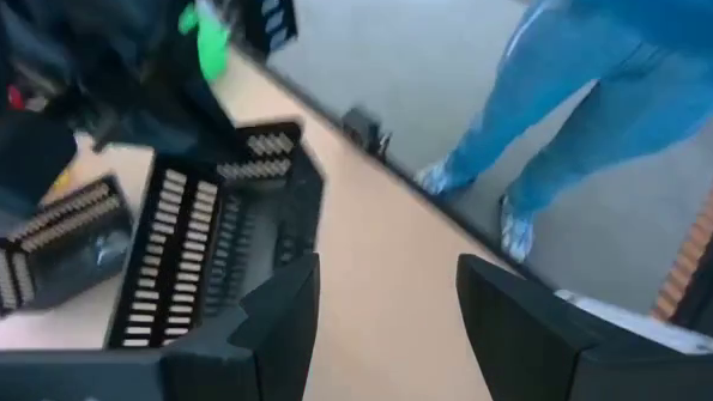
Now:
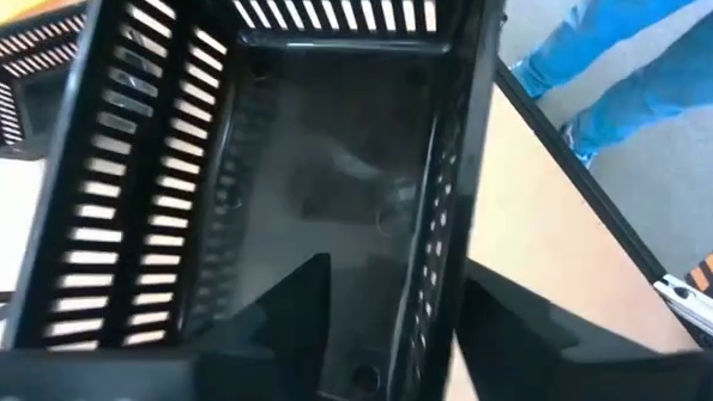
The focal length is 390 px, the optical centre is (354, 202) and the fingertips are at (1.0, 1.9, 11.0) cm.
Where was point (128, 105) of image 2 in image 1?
[162, 230]
